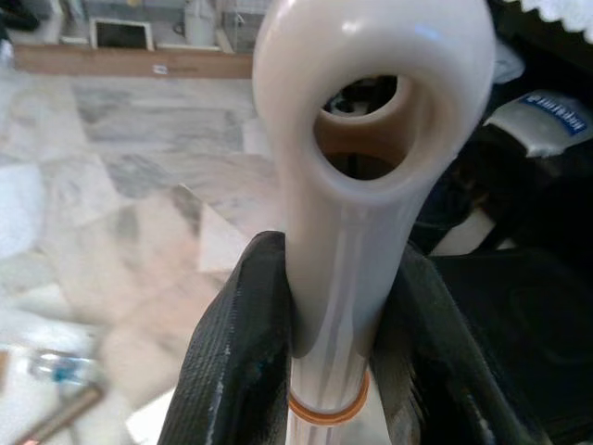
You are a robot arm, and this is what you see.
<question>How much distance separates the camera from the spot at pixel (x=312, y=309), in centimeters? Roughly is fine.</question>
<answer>Close to 7 cm.</answer>
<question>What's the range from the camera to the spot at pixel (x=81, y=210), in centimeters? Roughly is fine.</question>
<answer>Around 101 cm.</answer>
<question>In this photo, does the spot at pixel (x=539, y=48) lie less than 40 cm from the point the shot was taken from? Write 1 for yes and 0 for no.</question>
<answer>0</answer>
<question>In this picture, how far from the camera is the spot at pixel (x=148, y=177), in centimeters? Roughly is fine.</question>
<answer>The spot at pixel (x=148, y=177) sits about 115 cm away.</answer>
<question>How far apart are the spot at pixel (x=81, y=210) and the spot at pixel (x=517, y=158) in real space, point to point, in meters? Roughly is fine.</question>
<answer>I get 1.09 m.</answer>
